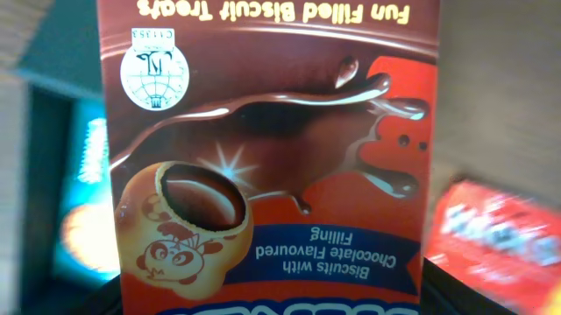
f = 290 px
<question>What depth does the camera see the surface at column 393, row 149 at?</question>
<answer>roughly 6.0 cm</answer>
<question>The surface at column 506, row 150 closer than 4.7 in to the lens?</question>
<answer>no</answer>
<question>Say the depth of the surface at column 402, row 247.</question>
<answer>roughly 6.1 cm</answer>
